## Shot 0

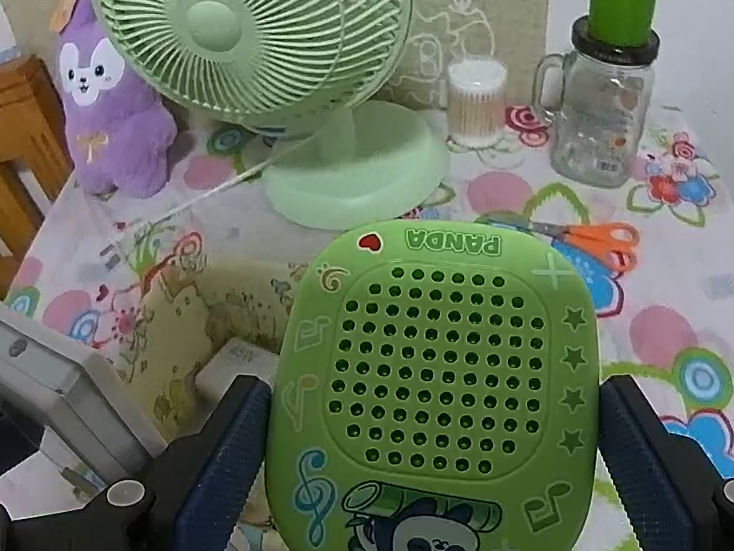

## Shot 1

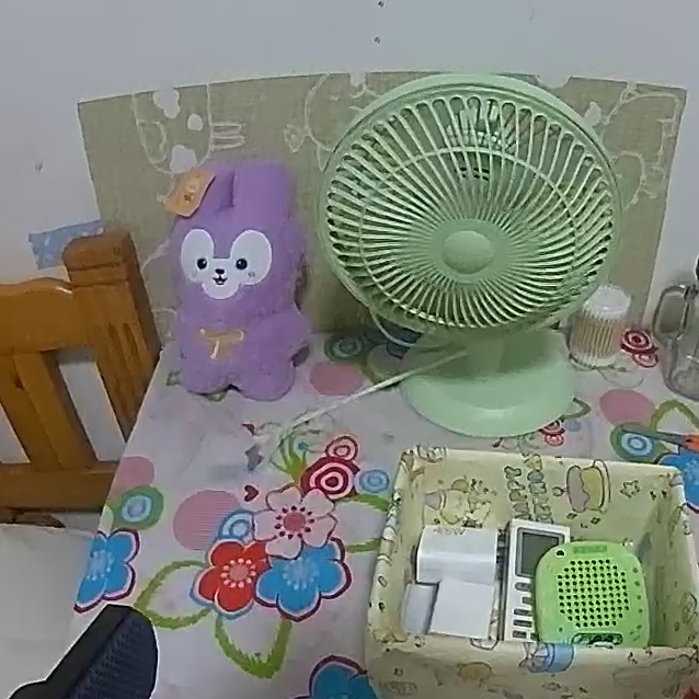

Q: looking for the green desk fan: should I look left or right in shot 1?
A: Right
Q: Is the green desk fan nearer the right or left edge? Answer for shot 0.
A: Left
